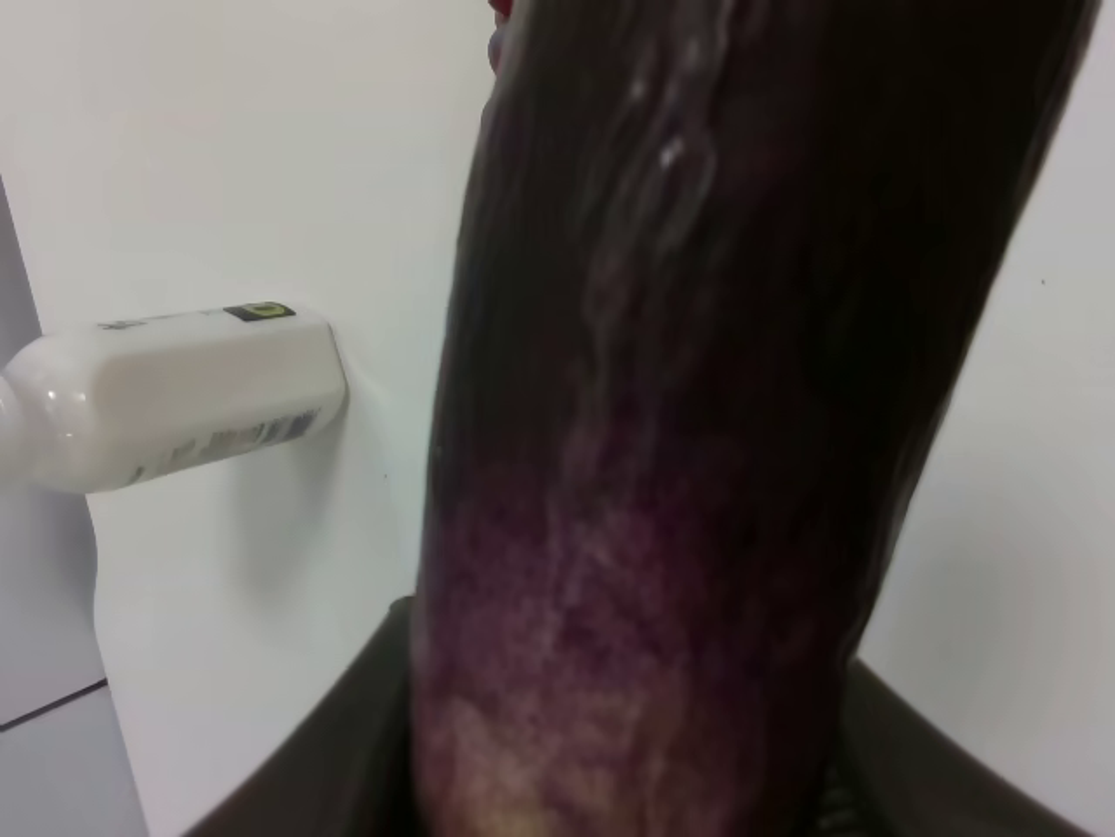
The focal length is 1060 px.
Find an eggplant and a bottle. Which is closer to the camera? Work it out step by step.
Eggplant: pixel (741, 208), depth ~ 6.5 cm
Bottle: pixel (110, 405), depth ~ 32.7 cm
Compare the depths: 6.5 < 32.7
Closer to the camera: eggplant
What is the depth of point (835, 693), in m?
0.088
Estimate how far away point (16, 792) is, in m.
0.547
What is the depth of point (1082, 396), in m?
0.272
